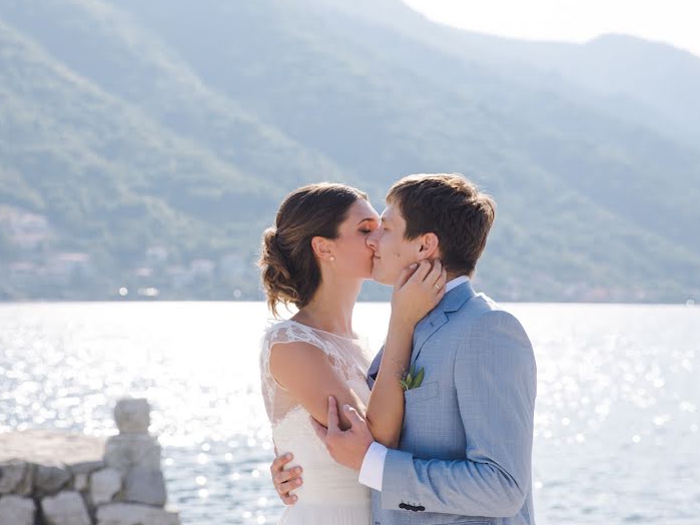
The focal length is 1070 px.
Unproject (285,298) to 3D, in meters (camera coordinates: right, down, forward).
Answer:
(-0.22, 0.12, 3.71)

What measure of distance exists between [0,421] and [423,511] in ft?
98.8

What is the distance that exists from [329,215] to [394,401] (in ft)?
2.80

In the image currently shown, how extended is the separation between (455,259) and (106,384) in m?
41.1

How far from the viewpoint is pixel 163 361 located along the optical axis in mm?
56135

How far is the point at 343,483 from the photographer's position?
135 inches

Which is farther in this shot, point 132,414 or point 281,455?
point 132,414

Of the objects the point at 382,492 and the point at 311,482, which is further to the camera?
the point at 311,482

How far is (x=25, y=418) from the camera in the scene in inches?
1247

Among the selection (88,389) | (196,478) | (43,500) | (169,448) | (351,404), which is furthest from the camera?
(88,389)

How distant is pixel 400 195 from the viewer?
2.94m

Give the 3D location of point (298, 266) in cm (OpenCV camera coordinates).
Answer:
(-17, 1, 362)

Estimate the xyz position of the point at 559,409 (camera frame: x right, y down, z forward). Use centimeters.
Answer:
(770, 539, 3934)

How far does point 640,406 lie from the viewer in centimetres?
4128

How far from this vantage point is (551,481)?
23.4 meters

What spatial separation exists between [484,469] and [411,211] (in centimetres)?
72

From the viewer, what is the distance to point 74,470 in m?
10.5

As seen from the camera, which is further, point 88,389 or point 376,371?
point 88,389

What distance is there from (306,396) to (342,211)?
2.15 ft

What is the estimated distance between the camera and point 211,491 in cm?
1902

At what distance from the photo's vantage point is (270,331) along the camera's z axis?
341cm

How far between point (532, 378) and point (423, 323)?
35 centimetres

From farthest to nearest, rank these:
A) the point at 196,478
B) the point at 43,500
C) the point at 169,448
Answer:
the point at 169,448
the point at 196,478
the point at 43,500
